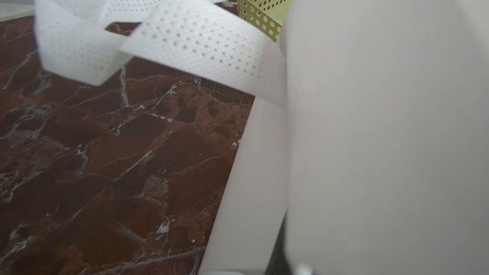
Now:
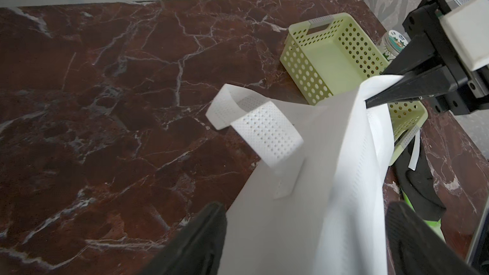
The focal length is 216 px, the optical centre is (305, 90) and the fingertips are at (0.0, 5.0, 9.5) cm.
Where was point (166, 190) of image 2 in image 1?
[131, 199]
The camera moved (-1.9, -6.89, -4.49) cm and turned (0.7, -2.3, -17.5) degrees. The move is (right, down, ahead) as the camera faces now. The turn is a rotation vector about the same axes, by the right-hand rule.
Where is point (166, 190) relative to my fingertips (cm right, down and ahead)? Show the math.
Same point in image 1: (131, 199)
Lens distortion: small
Without the rotation = (131, 199) rotated by (-0.7, 2.3, 17.5) degrees = (120, 144)
Disparity in x = 120 - 166 = -46 px
Pixels from centre = 120 - 305 = -185 px
Depth = (focal length × move right - pixels from centre × move ahead) / disparity = (216 × (-1.9) - (-185) × (-4.49)) / (-46) = (-410.4 - 830.65) / (-46) = -1241.05 / (-46) = 27.0 cm
Right of the camera ≈ -17.4 cm
Down from the camera ≈ 11.7 cm
Offset = (right, down, depth) - fingertips = (-17.4, 11.7, 27.0) - (0.0, 5.0, 9.5) = (-17.4, 6.7, 17.5) cm
Is that point where the fingertips would close? no
